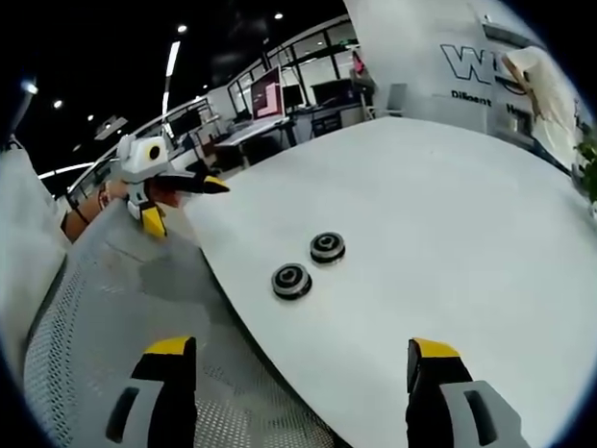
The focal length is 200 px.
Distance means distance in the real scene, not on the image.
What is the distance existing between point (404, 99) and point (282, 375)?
8.100 feet

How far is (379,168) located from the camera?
0.427m

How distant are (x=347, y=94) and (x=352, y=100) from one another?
4.15 inches

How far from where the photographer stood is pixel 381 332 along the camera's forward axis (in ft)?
0.509

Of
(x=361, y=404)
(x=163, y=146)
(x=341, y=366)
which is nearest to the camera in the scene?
(x=361, y=404)

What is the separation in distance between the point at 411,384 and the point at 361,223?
0.243 metres

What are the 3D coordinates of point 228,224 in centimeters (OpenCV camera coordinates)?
(-14.0, 0.0, 38.9)

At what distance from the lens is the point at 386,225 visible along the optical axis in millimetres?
270

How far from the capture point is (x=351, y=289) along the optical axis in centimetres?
20.3

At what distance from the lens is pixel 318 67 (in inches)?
120.42

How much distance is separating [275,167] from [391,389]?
59.4 centimetres

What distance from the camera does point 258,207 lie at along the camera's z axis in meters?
0.412

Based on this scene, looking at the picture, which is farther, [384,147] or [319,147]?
[319,147]

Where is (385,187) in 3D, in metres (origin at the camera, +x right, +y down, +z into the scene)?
(0.163, -0.070, 0.353)

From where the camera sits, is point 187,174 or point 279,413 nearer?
point 279,413

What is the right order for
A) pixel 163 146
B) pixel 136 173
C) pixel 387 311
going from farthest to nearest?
pixel 163 146 > pixel 136 173 > pixel 387 311

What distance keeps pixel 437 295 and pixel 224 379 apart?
0.231 metres

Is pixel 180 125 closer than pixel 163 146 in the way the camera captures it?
No

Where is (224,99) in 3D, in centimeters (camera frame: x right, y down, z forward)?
(-202.7, -346.8, 456.9)

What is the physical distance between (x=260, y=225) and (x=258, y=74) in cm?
512.2

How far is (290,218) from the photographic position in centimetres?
34.5

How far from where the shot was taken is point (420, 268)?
0.197 meters

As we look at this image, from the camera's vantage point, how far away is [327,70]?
2991 millimetres
